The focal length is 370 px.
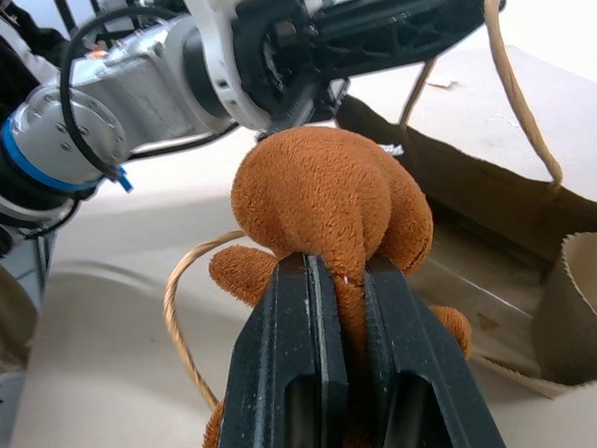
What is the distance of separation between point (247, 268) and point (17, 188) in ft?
0.656

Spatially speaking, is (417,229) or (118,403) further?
(118,403)

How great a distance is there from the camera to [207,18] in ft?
0.448

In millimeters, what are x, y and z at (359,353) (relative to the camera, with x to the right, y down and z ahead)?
(12, 24, 67)

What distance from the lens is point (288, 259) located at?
8.5 centimetres

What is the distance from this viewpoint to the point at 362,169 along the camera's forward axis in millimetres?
85

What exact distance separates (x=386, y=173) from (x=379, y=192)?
1.1 centimetres

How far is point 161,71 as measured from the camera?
0.564 ft

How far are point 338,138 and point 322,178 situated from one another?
0.64 inches

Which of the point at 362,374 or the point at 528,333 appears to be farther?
the point at 528,333

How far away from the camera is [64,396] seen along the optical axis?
0.228 m

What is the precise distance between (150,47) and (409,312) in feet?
0.535

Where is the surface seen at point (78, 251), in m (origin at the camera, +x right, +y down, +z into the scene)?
(-0.189, 0.024, 0.320)

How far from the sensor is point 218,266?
102mm

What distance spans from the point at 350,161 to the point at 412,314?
3.7 centimetres

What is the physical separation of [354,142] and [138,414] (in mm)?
210

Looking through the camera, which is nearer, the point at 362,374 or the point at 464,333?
the point at 362,374

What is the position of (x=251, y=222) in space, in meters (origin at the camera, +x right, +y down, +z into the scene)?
(-0.011, 0.000, 0.095)

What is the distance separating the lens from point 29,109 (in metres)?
0.194

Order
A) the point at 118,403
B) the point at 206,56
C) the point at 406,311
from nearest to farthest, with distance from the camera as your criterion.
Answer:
the point at 406,311, the point at 206,56, the point at 118,403

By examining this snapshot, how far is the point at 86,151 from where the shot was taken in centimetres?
18.9

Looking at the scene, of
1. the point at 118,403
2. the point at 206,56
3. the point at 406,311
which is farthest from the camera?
the point at 118,403

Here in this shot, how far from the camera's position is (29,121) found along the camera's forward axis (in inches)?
7.66
